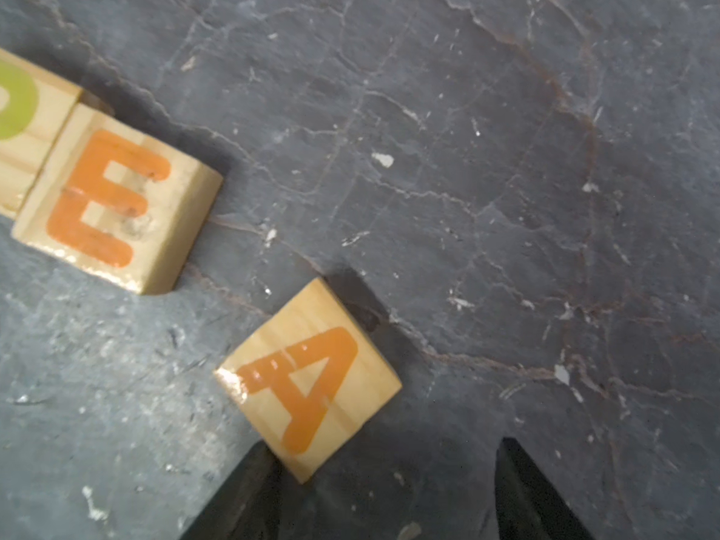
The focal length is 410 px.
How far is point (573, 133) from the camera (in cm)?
11.5
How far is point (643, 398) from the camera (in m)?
0.11
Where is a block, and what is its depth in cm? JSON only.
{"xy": [310, 380], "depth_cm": 8.9}
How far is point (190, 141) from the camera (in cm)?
10.3
